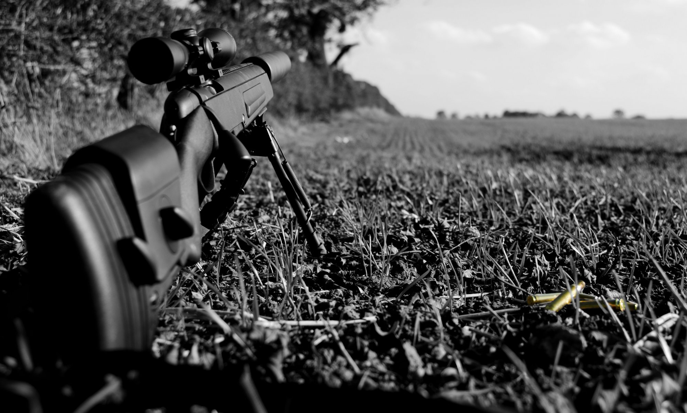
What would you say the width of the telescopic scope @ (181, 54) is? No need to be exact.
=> 0.05 m
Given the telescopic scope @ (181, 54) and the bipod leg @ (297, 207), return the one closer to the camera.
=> The telescopic scope
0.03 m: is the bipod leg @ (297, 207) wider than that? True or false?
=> False
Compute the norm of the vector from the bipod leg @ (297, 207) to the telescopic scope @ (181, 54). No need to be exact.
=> 0.22 m
